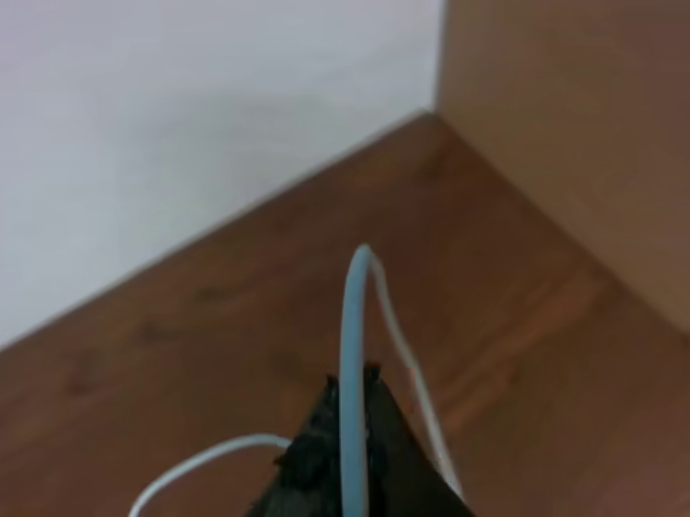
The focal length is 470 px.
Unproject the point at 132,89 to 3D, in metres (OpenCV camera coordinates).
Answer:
(-0.183, -0.146, 0.398)

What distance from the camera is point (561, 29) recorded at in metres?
0.427

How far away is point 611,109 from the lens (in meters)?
0.427

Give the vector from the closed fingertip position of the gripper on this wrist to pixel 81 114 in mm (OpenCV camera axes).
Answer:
(-221, -156, 293)

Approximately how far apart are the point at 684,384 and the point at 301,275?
407 millimetres

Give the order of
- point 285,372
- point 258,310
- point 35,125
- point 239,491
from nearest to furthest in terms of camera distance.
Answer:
1. point 35,125
2. point 239,491
3. point 285,372
4. point 258,310

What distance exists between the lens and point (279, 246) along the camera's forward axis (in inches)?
22.20

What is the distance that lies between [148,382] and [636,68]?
54.9 centimetres

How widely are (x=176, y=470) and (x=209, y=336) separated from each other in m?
0.136

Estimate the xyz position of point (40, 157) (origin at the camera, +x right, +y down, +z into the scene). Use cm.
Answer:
(-26.0, -8.7, 39.3)

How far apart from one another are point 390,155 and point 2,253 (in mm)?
448

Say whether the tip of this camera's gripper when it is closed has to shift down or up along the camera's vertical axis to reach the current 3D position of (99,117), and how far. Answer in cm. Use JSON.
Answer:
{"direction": "up", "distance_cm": 15.7}

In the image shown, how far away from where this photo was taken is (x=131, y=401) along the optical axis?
0.483 m

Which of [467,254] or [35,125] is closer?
[35,125]

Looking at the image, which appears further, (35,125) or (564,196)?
(564,196)

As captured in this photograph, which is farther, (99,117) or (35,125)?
(99,117)

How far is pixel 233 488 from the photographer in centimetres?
43.6

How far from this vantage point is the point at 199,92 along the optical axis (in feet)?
1.436

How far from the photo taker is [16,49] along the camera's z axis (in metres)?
0.328

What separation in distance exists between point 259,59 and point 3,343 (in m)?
0.424

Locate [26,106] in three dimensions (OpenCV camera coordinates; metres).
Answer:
(-0.249, -0.118, 0.358)

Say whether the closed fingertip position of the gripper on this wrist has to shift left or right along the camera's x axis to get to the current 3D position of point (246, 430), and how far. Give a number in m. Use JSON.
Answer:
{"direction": "left", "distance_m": 0.097}

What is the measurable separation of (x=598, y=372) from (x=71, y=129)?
54.0 cm

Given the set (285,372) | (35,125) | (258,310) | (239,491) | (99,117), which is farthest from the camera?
(258,310)

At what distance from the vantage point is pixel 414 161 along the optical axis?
0.614m

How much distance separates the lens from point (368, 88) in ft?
1.863

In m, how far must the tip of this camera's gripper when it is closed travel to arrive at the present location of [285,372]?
0.407
